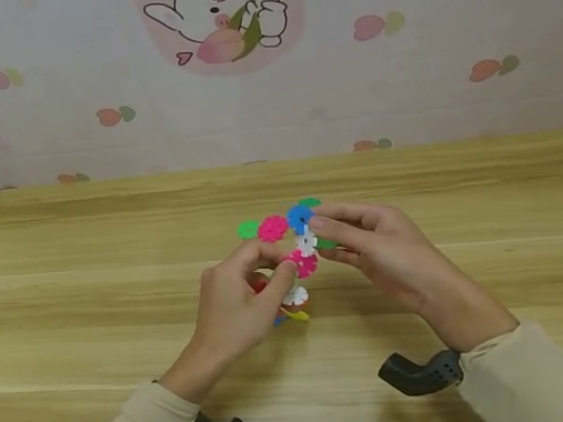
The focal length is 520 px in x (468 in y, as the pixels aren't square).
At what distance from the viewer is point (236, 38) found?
583 millimetres

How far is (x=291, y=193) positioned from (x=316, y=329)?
0.22 metres

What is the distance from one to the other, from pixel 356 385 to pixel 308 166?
1.105 ft

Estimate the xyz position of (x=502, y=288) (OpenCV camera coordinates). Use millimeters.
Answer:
(223, 89, 612)

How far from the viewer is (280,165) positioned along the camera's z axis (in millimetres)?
756

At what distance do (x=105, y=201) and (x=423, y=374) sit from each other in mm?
484

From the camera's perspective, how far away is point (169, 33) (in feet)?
1.85

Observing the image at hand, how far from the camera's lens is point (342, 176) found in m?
0.74

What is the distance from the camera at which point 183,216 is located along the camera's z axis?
70.3 cm

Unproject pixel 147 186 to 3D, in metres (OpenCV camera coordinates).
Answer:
(-0.194, -0.041, 0.744)

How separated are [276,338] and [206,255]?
16.1 centimetres

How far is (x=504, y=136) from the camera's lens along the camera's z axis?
0.75 meters

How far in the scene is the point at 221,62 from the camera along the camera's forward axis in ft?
2.00

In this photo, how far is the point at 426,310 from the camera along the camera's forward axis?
1.526 ft

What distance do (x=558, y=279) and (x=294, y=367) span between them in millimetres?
287

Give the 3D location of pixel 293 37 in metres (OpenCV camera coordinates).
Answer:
(0.011, -0.210, 0.590)

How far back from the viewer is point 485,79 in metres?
0.68
